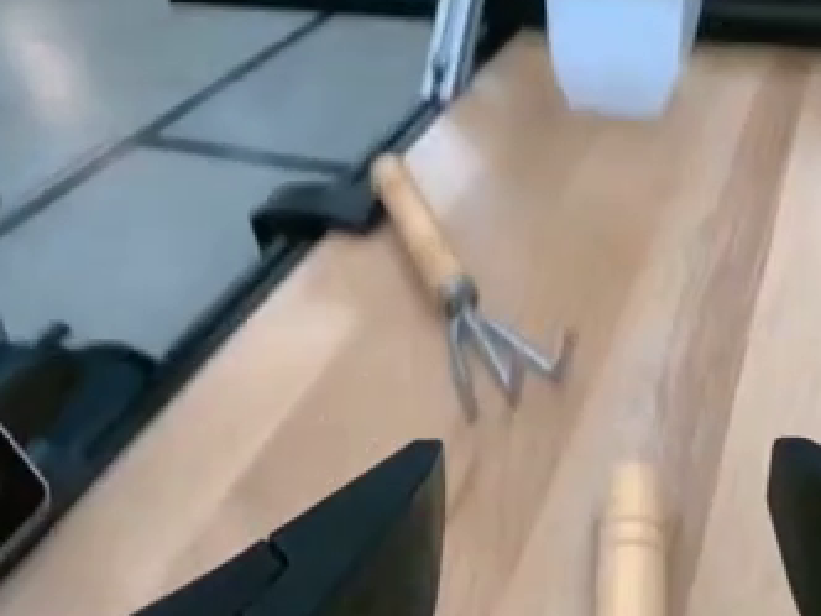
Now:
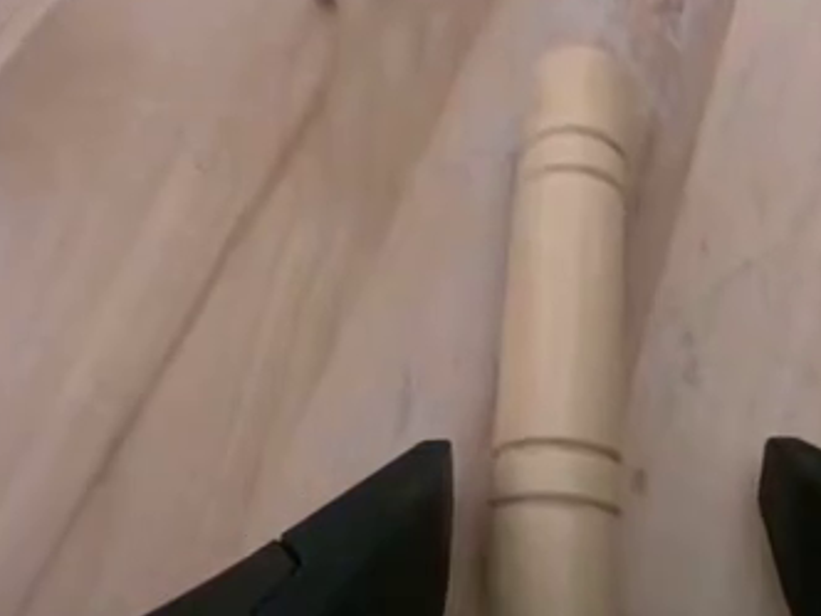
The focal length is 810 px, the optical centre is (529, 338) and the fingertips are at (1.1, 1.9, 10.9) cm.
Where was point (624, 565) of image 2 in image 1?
out of view
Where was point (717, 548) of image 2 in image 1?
out of view
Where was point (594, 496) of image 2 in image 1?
out of view
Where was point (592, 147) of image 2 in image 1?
[646, 528]
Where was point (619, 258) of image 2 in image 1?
[662, 597]
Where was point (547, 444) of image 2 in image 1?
out of view
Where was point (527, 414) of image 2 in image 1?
out of view
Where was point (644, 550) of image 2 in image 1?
out of view
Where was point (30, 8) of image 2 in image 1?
[281, 404]
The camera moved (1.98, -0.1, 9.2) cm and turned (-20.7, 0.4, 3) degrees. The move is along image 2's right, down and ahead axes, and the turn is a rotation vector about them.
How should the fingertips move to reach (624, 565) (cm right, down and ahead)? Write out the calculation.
In image 1: out of view, so can't triangulate
Depth by eye ~ 10.8 cm
Right of the camera = (x - centre x) * depth / focal length = (624 - 529) * 10.8 / 810 = 1.3 cm
Down from the camera = (y - centre y) * depth / focal length = (565 - 338) * 10.8 / 810 = 3.0 cm
Offset = (right, down, depth) - fingertips = (1.3, 3.0, 10.8) - (1.1, 1.9, 10.9) = (0.2, 1.1, -0.1) cm
Between the fingers? maybe
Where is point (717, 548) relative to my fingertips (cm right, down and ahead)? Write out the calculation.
In image 1: out of view, so can't triangulate
Depth by eye ~ 10.8 cm
Right of the camera = (x - centre x) * depth / focal length = (717 - 529) * 10.8 / 810 = 2.5 cm
Down from the camera = (y - centre y) * depth / focal length = (548 - 338) * 10.8 / 810 = 2.8 cm
Offset = (right, down, depth) - fingertips = (2.5, 2.8, 10.8) - (1.1, 1.9, 10.9) = (1.4, 0.9, -0.1) cm
Between the fingers? yes
